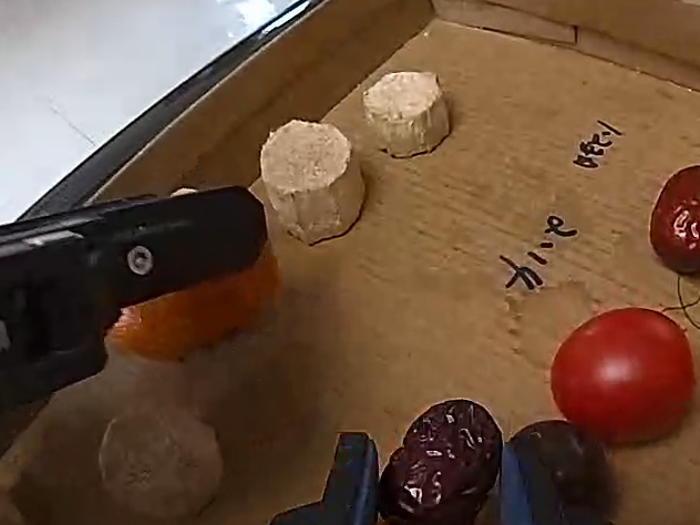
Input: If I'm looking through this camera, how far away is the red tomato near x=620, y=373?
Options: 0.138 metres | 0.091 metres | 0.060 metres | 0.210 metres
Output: 0.138 metres
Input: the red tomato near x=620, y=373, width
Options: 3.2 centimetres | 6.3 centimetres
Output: 3.2 centimetres
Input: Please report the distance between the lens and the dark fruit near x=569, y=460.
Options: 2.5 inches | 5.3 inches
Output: 5.3 inches
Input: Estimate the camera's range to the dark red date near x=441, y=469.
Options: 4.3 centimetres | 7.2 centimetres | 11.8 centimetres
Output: 11.8 centimetres
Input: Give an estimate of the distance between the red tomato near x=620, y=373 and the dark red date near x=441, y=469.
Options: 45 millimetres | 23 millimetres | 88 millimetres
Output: 45 millimetres
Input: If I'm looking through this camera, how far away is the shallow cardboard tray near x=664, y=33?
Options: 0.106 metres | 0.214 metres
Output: 0.214 metres
